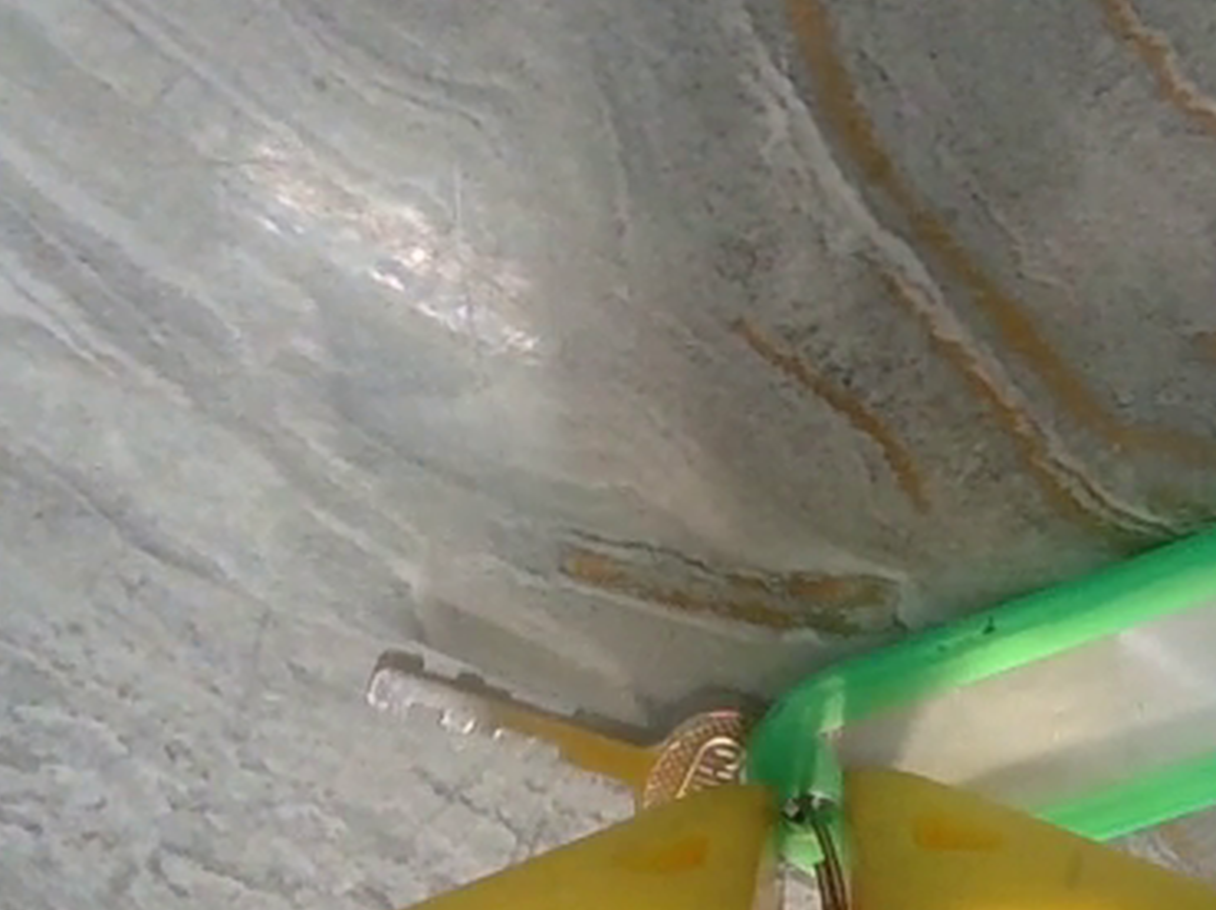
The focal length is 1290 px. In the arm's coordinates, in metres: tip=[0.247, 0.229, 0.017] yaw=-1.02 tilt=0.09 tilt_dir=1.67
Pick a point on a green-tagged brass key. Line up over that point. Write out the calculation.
Green-tagged brass key: at (1105, 681)
Where the gripper would land: (815, 789)
Error right in the picture ~ 0.020 m
Error up in the picture ~ 0.012 m
Picture right, in the arm's axes = (cos(yaw), sin(yaw)) = (cos(-1.02), sin(-1.02)) = (0.523, -0.852)
Picture up, in the arm's axes = (-sin(yaw), cos(yaw)) = (0.852, 0.523)
Move = error right * picture right + error up * picture up = 0.020 * (0.523, -0.852) + 0.012 * (0.852, 0.523) = (0.021, -0.011) m
Target = tip + move = (0.247, 0.229) + (0.021, -0.011) = (0.268, 0.218) m
Distance to move = sqrt(0.021**2 + (-0.011)**2) = 0.024 m
Lined up before moving (within 0.02 m)? 0.024 >= 0.02, so no
